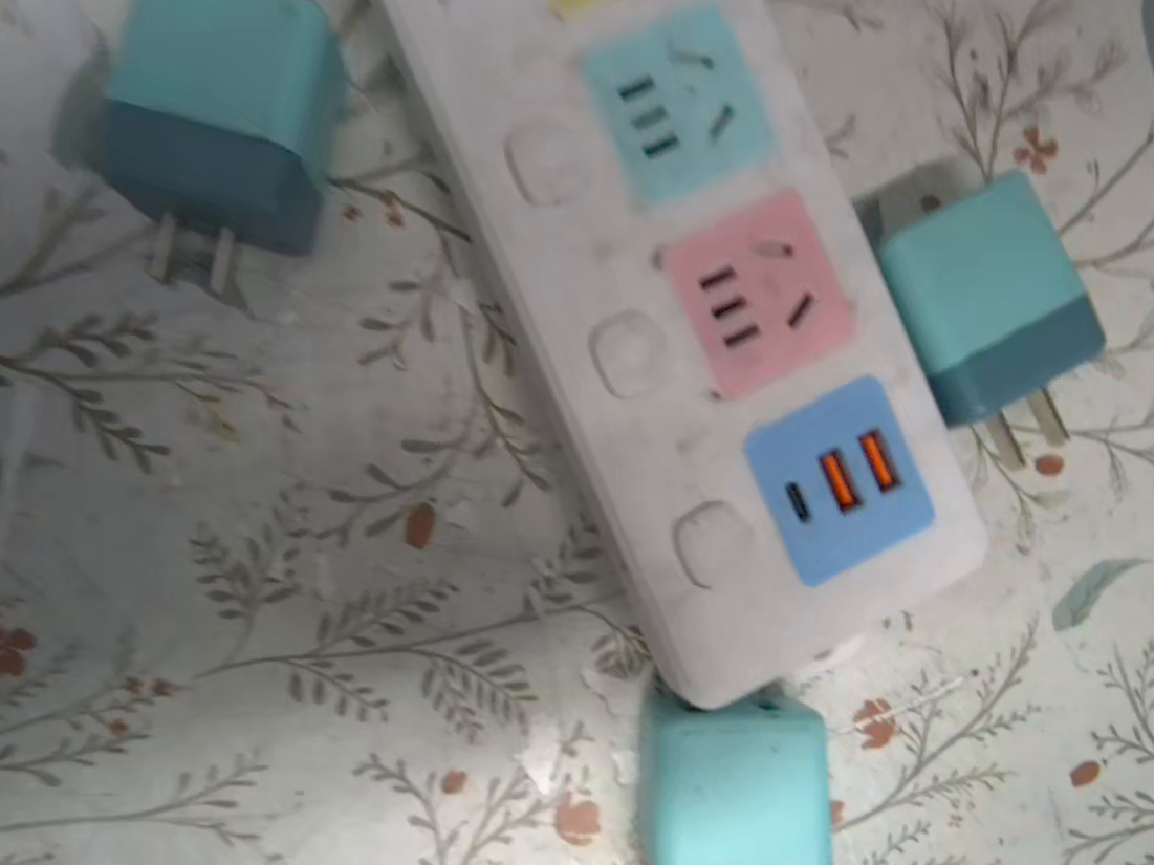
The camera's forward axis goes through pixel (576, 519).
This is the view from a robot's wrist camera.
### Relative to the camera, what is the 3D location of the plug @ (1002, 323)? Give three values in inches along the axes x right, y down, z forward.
3.8, -1.7, 6.4

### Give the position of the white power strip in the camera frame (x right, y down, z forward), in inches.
0.7, -2.4, 6.0

